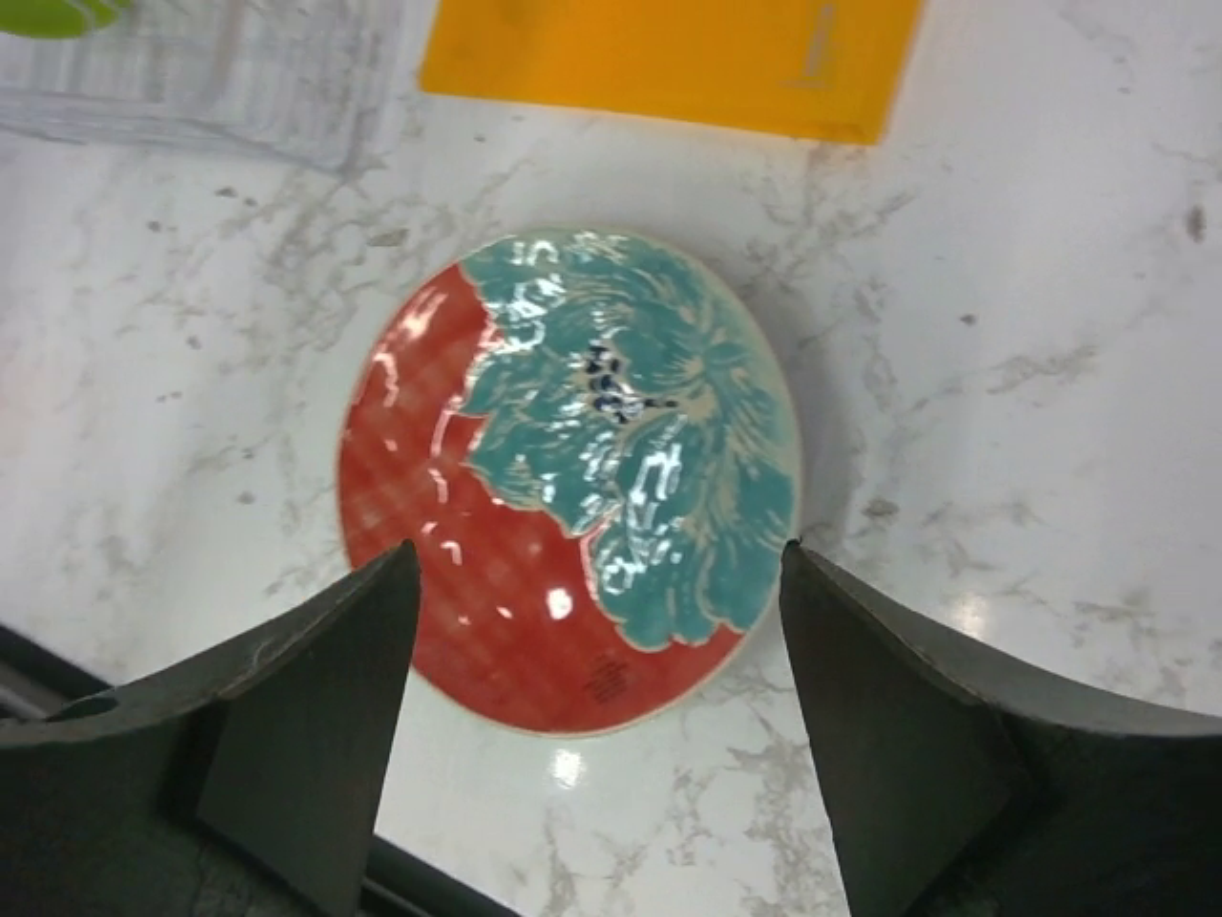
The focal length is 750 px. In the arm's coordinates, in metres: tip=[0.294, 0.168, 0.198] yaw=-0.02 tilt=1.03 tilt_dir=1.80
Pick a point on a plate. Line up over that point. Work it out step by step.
Plate: at (575, 428)
Where the gripper would land: (753, 555)
Offset right in the image: about -0.078 m
Offset up in the image: about 0.055 m
Image right, in the arm's axes = (cos(yaw), sin(yaw)) = (cos(-0.02), sin(-0.02)) = (1.000, -0.020)
Image up, in the arm's axes = (-sin(yaw), cos(yaw)) = (0.020, 1.000)
Move = offset right * image right + offset up * image up = -0.078 * (1.000, -0.020) + 0.055 * (0.020, 1.000) = (-0.077, 0.057) m
Target = tip + move = (0.294, 0.168) + (-0.077, 0.057) = (0.217, 0.225) m
Length of the move = sqrt((-0.077)^2 + 0.057^2) = 0.096 m
Lined up to begin with (within 0.02 m)? 0.096 >= 0.02, so no
